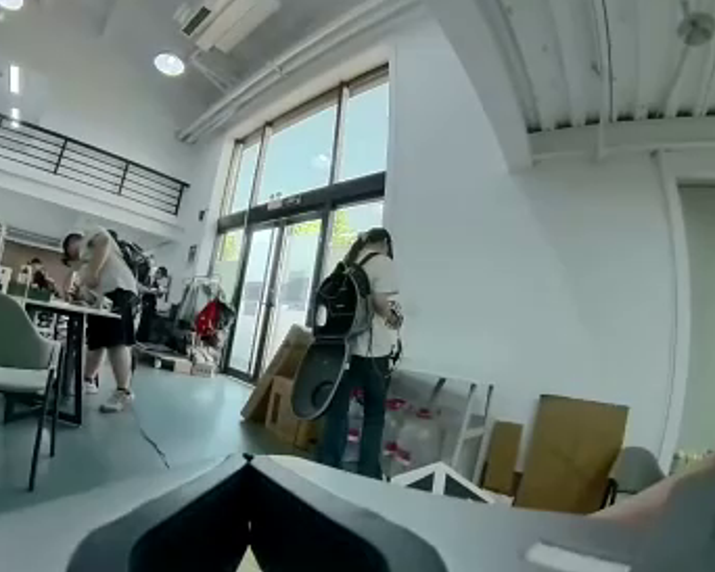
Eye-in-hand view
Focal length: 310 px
- grey chair (x, y): <1, 345>
